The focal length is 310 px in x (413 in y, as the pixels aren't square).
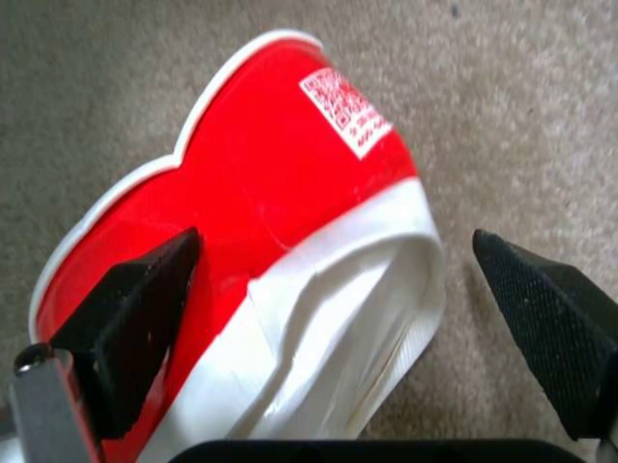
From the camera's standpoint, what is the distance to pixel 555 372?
0.276ft

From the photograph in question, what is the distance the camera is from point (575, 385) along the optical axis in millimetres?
77

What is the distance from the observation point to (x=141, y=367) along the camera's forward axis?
86 mm

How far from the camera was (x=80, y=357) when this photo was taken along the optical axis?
0.070 meters

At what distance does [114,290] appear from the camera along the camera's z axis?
85 millimetres

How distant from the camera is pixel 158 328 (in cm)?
9.4
